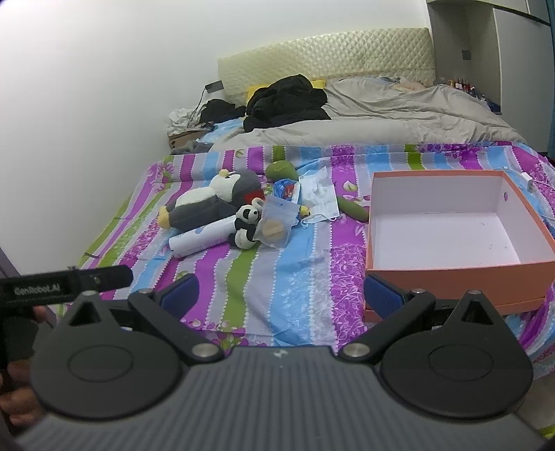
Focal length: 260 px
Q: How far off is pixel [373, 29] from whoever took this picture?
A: 63 inches
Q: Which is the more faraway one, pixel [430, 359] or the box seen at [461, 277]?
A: the box seen at [461, 277]
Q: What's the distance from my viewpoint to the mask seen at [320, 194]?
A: 27 inches
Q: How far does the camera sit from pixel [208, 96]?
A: 83 inches
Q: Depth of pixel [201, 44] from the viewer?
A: 74 inches
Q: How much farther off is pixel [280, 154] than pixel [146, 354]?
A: 35 inches
